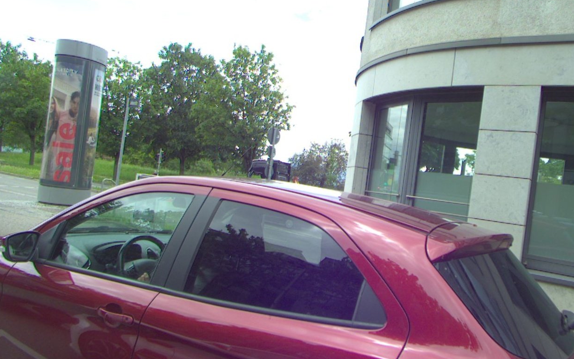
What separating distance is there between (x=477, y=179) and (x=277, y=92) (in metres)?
27.2

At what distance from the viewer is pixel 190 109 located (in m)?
40.9

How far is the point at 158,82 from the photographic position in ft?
136

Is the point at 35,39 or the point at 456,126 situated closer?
the point at 456,126

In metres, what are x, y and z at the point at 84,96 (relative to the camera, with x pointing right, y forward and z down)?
(-6.07, 14.42, -2.40)

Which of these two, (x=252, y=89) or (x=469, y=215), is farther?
(x=252, y=89)

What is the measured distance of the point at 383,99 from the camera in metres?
6.83

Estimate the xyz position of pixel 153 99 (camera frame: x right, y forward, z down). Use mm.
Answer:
(-11390, 40565, -6580)

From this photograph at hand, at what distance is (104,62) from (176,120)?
26.1 meters

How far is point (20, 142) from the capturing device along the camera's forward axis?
61131 mm

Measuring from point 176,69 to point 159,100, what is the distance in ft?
10.1

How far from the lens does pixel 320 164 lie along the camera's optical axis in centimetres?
3924

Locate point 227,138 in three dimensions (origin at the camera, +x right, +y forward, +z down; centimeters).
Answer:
(-410, 3266, -275)

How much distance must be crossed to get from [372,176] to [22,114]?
4183cm

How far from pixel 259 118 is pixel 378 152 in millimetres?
28088

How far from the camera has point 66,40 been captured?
14.3 m

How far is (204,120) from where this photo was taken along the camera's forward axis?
40.2 meters

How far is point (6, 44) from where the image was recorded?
59161 millimetres

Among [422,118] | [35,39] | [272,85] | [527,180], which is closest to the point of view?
[527,180]

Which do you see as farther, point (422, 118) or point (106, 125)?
point (106, 125)

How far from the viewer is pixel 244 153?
34926 mm

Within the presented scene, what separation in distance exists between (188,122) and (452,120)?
3432 cm

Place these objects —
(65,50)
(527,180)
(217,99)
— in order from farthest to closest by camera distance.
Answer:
(217,99), (65,50), (527,180)
